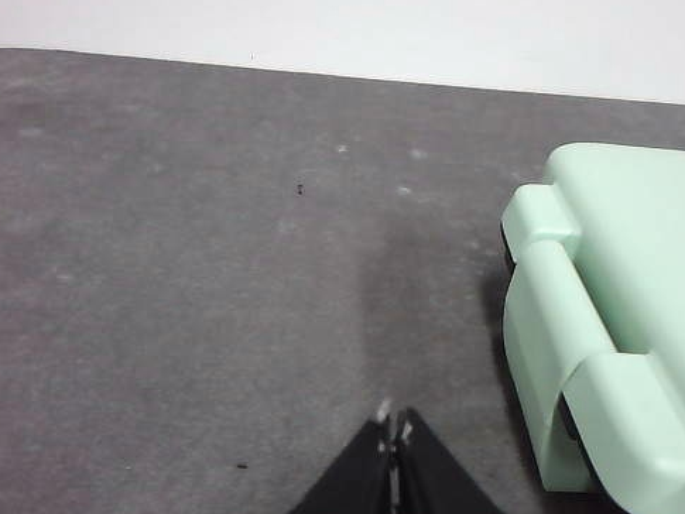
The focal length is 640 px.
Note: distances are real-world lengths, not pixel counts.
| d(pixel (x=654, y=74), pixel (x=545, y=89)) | 11.9 cm |
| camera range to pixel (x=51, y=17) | 66.2 cm |
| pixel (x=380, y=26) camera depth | 66.3 cm |
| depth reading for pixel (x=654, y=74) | 68.4 cm |
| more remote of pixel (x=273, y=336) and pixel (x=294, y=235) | Pixel (x=294, y=235) |
